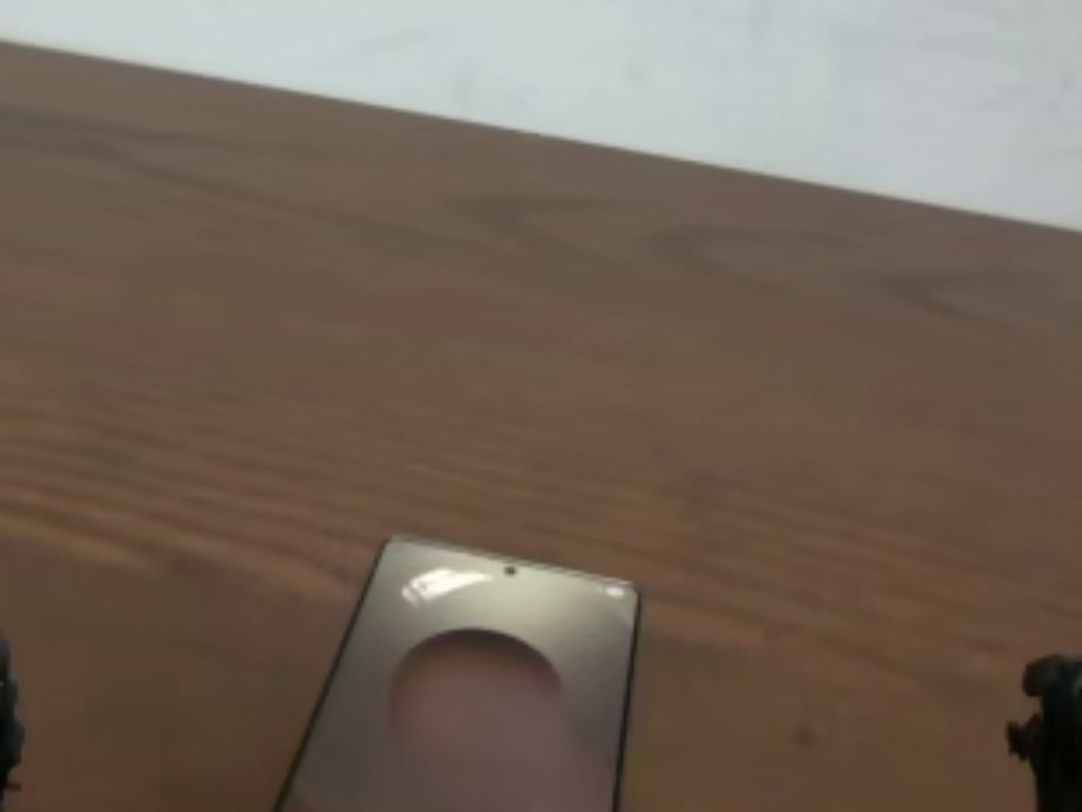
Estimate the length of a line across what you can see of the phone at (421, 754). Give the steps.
True size ≈ 7.8 cm
Edge pixels: (307, 740), (616, 779)
Apparent size = √((616 − 307)² + (779 − 740)²) = 311 px
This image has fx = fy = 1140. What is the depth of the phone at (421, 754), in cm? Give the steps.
Distance = focal length × true size ÷ apparent size = 1140 × 7.8 ÷ 311 = 28.6 cm
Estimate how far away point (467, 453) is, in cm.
38.4
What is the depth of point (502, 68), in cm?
60.6
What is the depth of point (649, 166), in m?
0.61
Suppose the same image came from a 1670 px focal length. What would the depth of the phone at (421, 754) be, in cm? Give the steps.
Distance = focal length × true size ÷ apparent size = 1670 × 7.8 ÷ 311 = 41.9 cm
